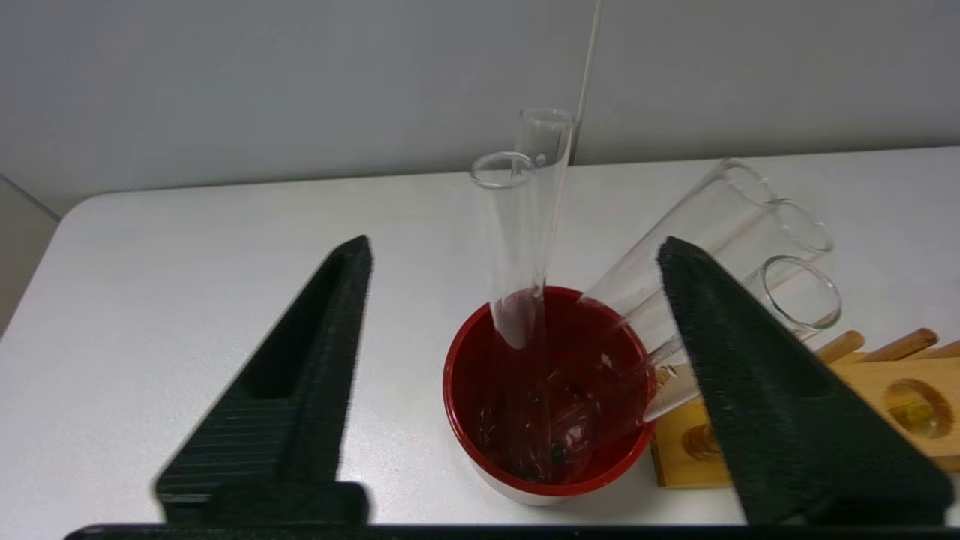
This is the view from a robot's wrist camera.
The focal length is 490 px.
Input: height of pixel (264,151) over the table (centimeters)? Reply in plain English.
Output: It's 2.9 centimetres up.
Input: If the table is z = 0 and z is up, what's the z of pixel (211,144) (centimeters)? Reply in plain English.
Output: Its height is 4.0 centimetres.
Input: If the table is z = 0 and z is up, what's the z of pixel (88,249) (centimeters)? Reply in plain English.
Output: Its height is 0.0 centimetres.
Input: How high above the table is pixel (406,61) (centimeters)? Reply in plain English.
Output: It's 9.3 centimetres up.
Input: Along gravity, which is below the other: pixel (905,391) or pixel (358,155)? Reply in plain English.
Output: It's pixel (358,155).
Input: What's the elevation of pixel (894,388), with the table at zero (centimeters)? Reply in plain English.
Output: Its height is 8.5 centimetres.
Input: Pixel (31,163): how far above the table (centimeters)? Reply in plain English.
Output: Its height is 3.3 centimetres.
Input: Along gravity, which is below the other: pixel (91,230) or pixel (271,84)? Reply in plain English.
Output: Pixel (91,230) is lower.
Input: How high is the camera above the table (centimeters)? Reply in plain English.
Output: The camera is at 27.4 centimetres.
